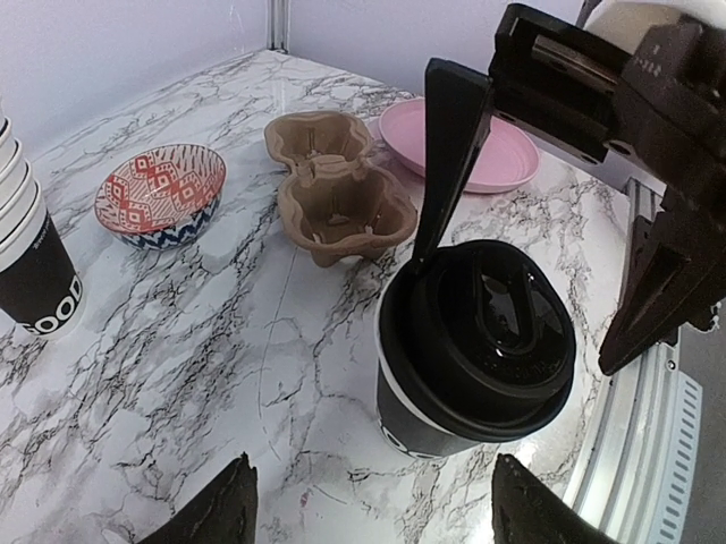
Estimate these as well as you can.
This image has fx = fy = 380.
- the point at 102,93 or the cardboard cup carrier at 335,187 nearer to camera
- the cardboard cup carrier at 335,187
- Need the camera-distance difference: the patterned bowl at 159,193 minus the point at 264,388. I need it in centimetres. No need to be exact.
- 8 centimeters
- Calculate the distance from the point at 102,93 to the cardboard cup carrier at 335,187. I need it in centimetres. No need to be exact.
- 46 centimeters
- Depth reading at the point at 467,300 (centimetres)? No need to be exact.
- 14 centimeters
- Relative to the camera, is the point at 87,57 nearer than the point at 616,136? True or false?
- false
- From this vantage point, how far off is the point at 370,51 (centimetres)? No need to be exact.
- 61 centimeters
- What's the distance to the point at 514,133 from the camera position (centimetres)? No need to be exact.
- 46 centimeters
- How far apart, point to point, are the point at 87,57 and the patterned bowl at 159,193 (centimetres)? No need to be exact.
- 33 centimeters
